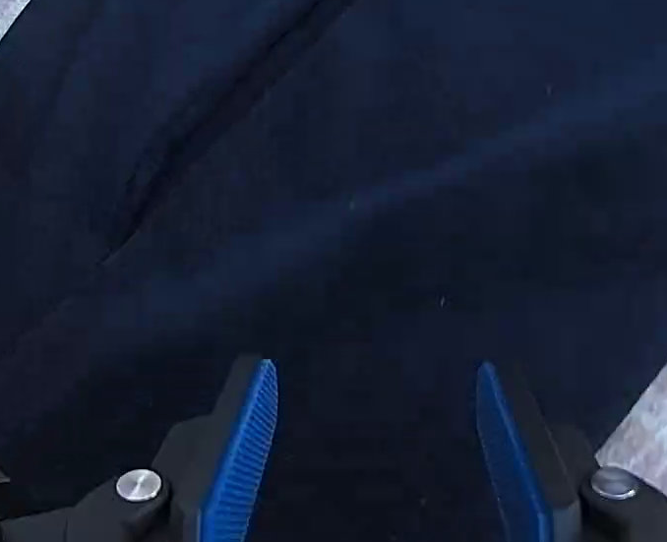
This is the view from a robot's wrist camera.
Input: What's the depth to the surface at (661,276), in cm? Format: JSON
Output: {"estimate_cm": 15.4}
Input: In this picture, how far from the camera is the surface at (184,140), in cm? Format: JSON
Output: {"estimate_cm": 20.0}
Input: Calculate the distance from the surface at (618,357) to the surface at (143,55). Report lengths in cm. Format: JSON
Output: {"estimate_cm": 18.8}
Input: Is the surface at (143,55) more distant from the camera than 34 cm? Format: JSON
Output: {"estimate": false}
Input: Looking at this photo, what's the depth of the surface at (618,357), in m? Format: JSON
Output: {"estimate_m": 0.155}
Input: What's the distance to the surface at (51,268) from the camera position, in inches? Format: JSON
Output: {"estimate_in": 8.2}
